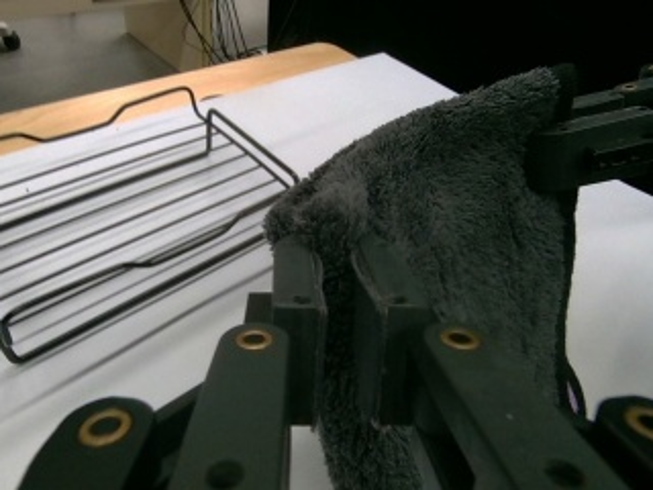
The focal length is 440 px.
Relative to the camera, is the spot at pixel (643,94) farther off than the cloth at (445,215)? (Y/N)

Y.

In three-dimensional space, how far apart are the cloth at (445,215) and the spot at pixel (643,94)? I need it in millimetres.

107

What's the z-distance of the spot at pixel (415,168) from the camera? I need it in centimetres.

12.2

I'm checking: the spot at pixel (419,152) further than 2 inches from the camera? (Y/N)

Y.

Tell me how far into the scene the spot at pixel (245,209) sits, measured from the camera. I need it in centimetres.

34.1

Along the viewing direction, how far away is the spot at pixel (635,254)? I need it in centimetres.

38.9

